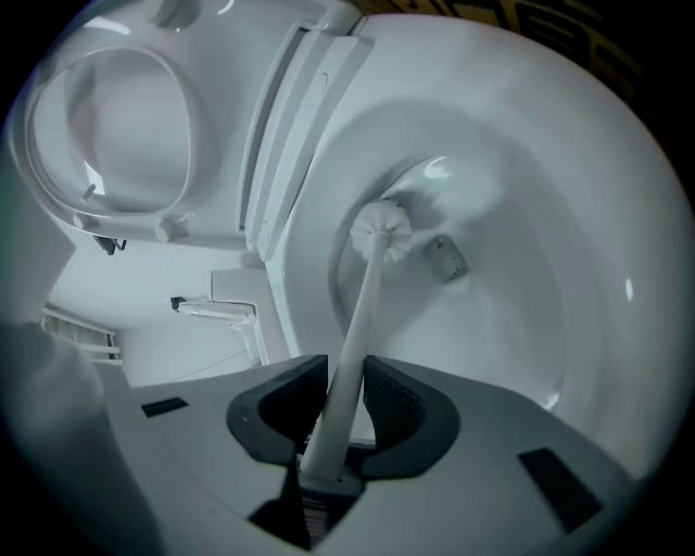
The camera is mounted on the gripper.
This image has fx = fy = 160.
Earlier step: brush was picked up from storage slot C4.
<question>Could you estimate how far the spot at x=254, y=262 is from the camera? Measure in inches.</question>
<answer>43.2in.</answer>
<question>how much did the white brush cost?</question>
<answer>Can't tell from a photo</answer>
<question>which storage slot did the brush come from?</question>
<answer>The brush came from slot C4.</answer>
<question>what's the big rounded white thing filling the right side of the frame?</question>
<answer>A toilet bowl</answer>
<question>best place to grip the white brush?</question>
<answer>By the handle, not the bristles</answer>
